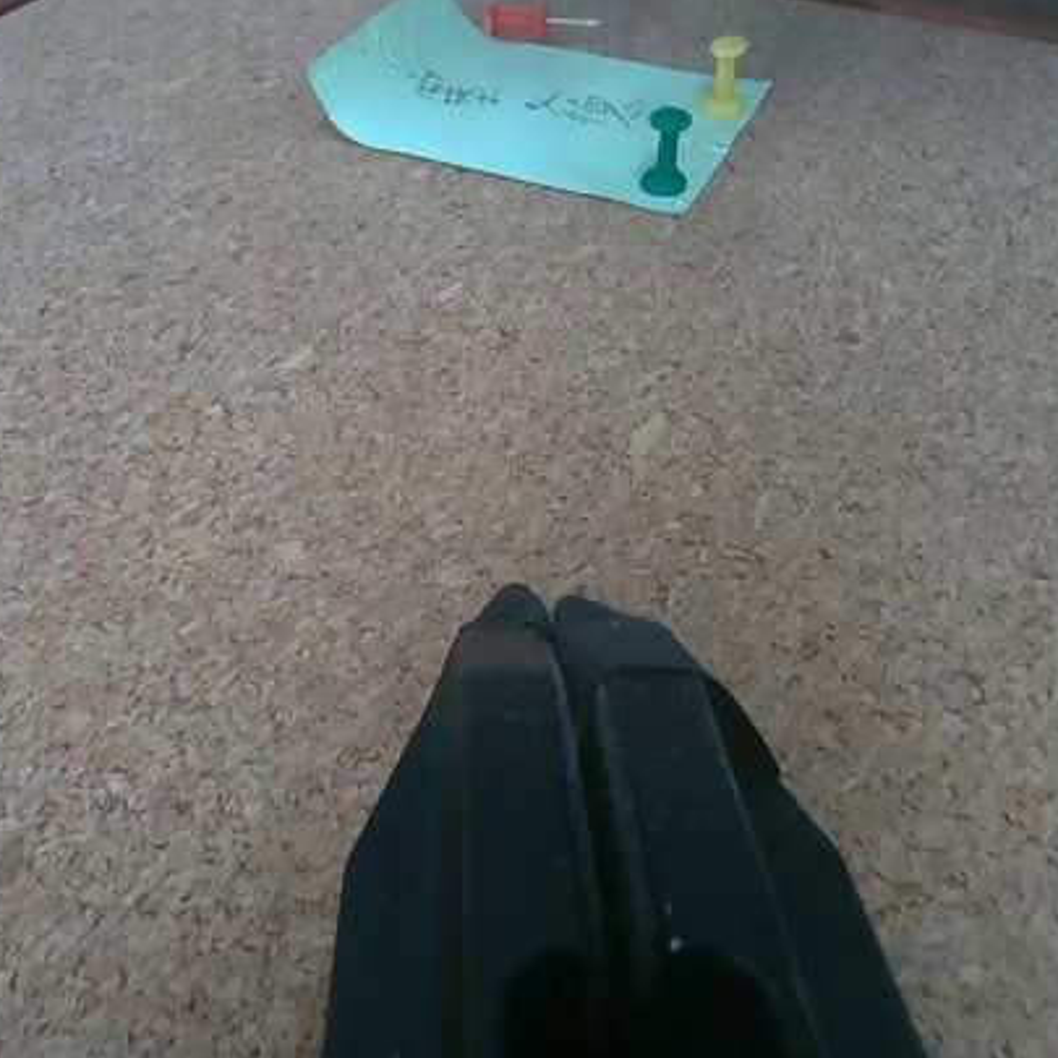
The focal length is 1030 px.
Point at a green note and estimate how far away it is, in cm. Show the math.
Pixel: (529, 100)
Edge pixels: (329, 51), (741, 134)
Span in pixels = sqrt((741 - 329)^2 + (134 - 51)^2) = 420 px
Physical span ≈ 8.1 cm
Distance = focal length * physical span / span in pixels = 1030 * 8.1 / 420 = 19.9 cm
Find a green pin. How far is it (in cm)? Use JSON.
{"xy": [667, 150], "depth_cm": 16.5}
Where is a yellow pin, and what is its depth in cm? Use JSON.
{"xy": [727, 74], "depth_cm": 18.0}
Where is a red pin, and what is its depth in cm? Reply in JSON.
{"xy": [539, 24], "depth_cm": 21.3}
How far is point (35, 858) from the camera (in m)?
0.10
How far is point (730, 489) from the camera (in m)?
0.12
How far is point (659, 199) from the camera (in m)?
0.17
